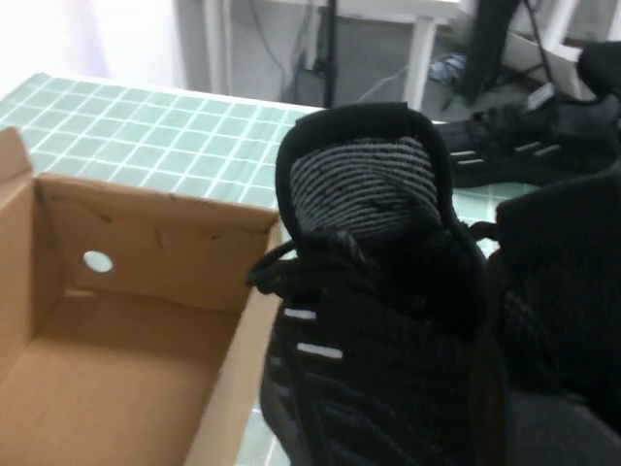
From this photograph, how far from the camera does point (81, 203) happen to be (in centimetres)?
46.9

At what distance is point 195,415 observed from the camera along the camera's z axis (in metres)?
0.442

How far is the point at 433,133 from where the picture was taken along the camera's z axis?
0.166 meters

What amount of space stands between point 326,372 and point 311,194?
0.051 m

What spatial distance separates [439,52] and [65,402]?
7.447 feet

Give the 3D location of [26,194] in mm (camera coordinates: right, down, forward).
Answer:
(-223, -37, 470)

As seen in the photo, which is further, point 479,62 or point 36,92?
point 479,62

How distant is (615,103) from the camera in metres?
0.619

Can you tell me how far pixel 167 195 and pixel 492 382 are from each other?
38.5 cm

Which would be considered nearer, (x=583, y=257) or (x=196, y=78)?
(x=583, y=257)

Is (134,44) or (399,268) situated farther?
(134,44)

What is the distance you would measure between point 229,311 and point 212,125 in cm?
29.8

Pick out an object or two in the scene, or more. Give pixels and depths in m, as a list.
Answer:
- shoe box [127, 321]: 0.505 m

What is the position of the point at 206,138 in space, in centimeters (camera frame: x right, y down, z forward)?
(-12.1, -12.4, 70.3)

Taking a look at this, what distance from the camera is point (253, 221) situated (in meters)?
0.438

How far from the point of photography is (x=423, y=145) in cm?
16.6

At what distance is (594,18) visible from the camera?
2109mm

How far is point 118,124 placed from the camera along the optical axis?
0.723 m
